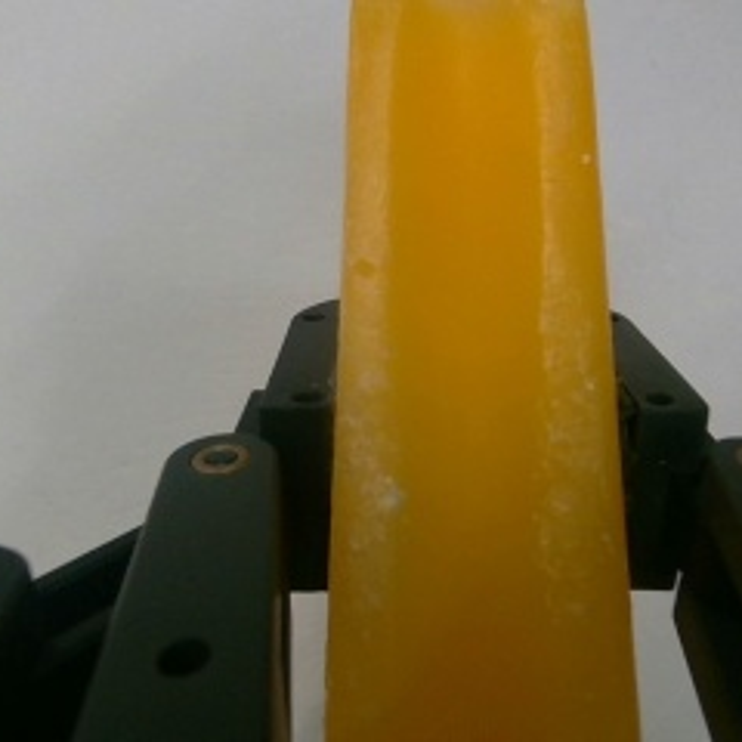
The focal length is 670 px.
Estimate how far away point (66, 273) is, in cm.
17.6
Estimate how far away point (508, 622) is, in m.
0.07
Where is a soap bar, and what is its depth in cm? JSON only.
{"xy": [480, 647], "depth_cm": 6.8}
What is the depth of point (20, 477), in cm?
16.4
